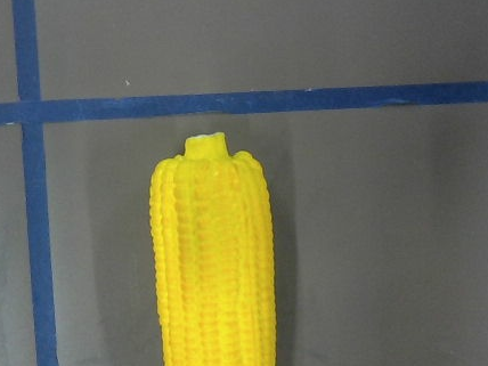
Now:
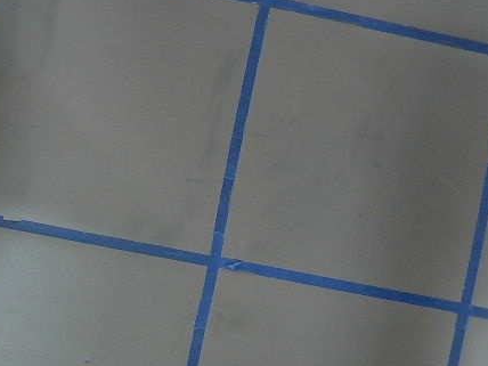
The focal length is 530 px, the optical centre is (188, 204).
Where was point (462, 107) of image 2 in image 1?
[450, 212]
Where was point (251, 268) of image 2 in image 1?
out of view
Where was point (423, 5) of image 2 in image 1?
[335, 40]
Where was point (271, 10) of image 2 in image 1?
[47, 128]
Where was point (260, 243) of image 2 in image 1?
out of view
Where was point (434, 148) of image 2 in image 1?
[416, 299]
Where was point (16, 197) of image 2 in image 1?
out of view
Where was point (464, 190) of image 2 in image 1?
[485, 357]
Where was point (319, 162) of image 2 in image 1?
out of view
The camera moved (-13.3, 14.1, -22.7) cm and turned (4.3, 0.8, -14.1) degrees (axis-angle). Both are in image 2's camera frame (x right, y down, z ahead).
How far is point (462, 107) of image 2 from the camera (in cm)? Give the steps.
Match in image 1: (450, 212)
Lens distortion: small
With the camera's turn undone = (450, 212) rotated by (-4.3, -0.8, 14.1) degrees = (428, 314)
Shift in y = 314 - 107 = 207 px
Pixels from centre = 314 - 204 = 110 px
Depth = (focal length * move down - pixels from centre * move ahead) / shift = (530 * 14.1 - 110 * (-22.7)) / 207 = (7473 - (-2497)) / 207 = 9970 / 207 = 48.2 cm
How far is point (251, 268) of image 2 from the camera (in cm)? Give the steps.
Match in image 1: out of view, so can't triangulate
Depth ~ 47.6 cm
